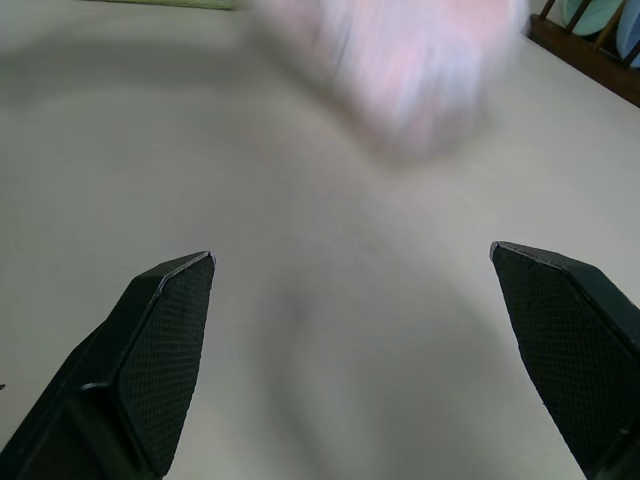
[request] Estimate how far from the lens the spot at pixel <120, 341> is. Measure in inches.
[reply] About 2.4 in.
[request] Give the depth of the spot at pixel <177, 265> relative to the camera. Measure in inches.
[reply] About 3.3 in.
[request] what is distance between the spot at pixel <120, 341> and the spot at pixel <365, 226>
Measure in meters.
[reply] About 0.163 m.
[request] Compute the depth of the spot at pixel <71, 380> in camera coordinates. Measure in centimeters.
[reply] About 5.6 cm.
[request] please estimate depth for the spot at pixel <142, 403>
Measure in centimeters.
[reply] About 6.2 cm.
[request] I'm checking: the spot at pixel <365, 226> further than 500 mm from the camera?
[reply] No.
